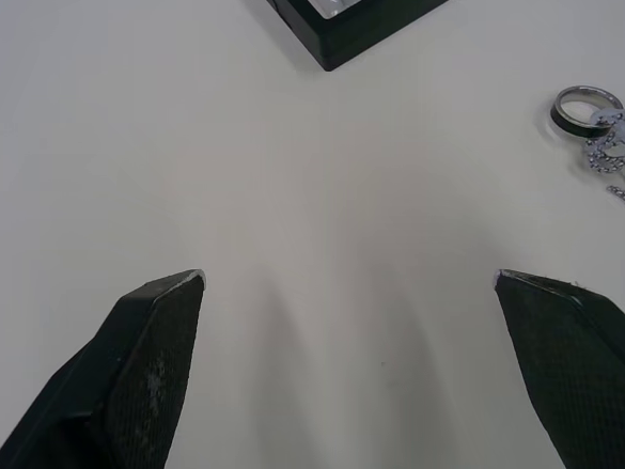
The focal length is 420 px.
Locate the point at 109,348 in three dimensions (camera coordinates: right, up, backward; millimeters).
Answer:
(-30, -17, -63)

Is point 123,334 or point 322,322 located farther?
point 322,322

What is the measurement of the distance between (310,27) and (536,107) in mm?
92

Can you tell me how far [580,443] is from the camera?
2.69 inches

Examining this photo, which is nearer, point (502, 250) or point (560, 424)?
point (560, 424)

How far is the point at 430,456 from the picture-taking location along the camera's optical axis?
0.121 meters

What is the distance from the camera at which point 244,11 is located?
0.205 meters

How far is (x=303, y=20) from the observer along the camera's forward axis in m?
0.169

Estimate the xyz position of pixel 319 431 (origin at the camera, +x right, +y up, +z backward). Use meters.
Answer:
(0.002, -0.062, -0.131)

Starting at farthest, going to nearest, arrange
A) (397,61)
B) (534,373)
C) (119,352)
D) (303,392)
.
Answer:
(397,61)
(303,392)
(534,373)
(119,352)

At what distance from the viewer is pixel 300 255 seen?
0.153 meters

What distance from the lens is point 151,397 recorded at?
68 millimetres

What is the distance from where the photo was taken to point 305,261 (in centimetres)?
15.2

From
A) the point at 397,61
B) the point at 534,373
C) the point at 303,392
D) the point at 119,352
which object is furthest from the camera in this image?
the point at 397,61

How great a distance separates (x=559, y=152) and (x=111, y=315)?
0.154 m

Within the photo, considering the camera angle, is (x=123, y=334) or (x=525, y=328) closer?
(x=123, y=334)

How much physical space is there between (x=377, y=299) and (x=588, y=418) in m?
0.079

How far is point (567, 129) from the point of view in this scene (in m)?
0.149

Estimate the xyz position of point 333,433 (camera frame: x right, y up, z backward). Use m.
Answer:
(0.007, -0.062, -0.130)

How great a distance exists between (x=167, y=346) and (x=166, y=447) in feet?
0.057

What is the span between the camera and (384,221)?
0.497 ft

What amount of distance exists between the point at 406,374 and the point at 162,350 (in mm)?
85

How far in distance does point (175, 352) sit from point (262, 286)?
2.83 inches
